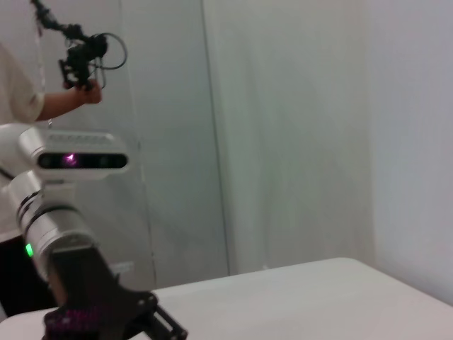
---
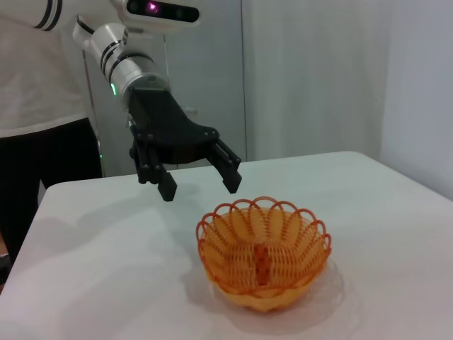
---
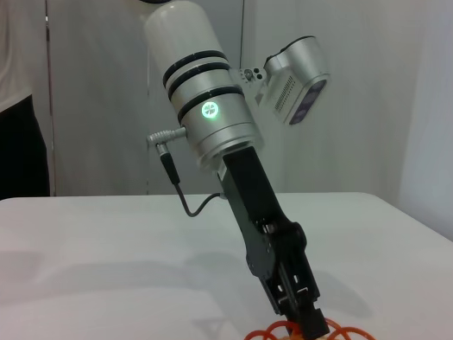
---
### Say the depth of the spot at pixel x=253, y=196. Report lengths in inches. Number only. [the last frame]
15.0

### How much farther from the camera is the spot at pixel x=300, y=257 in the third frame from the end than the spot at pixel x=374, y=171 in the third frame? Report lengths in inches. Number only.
7.2

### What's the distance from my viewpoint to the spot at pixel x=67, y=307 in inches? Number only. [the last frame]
19.5

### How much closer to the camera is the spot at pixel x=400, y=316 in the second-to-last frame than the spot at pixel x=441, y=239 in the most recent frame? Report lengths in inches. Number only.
12.9

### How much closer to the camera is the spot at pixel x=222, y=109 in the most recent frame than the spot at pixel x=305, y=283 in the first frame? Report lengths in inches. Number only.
12.9

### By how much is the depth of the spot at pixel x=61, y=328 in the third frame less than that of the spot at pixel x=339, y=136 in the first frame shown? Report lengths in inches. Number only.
18.1

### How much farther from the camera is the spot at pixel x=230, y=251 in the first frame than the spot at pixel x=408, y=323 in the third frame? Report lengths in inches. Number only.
53.9

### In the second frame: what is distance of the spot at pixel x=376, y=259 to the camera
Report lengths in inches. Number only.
20.2

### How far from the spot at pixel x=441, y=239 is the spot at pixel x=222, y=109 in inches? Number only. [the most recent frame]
19.4

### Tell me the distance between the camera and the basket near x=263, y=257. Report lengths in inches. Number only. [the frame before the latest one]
18.7

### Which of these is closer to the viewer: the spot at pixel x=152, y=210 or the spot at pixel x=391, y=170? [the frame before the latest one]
spot at pixel x=152, y=210

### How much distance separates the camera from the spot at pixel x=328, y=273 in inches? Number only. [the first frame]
29.7

